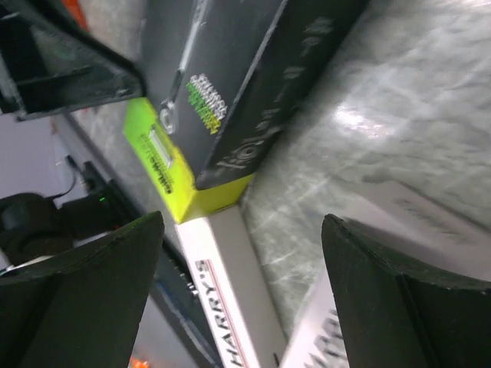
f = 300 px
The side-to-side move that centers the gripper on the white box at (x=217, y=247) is 2.1 centimetres left.
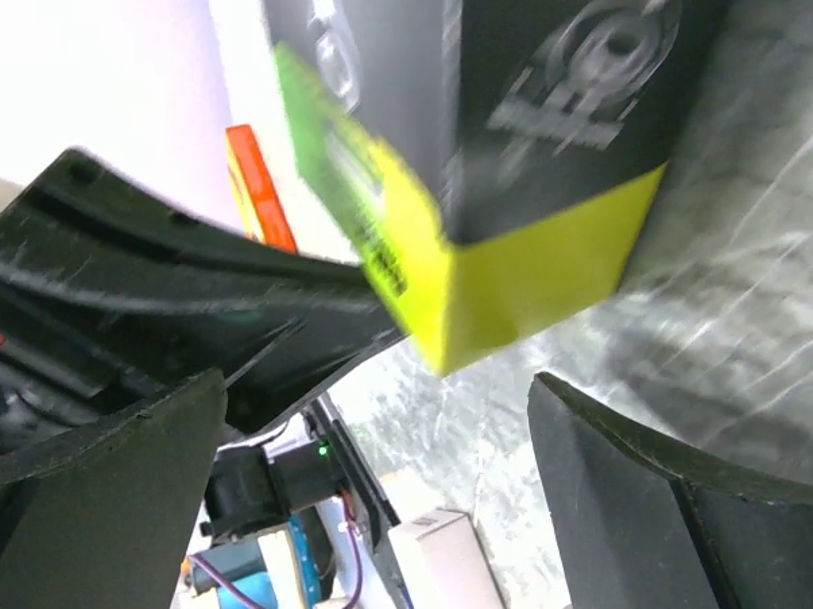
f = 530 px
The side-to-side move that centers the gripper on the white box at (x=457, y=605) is 3.9 centimetres right.
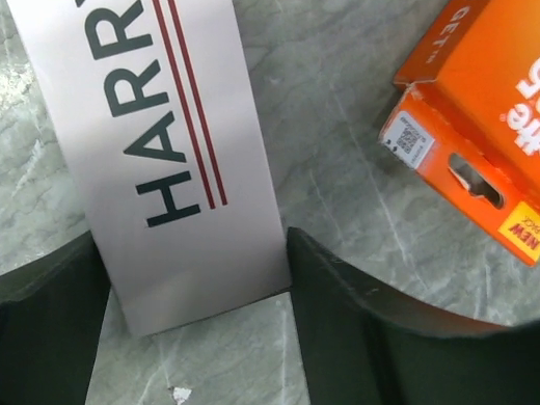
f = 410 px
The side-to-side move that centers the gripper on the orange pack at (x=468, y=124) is 9.7 centimetres right.
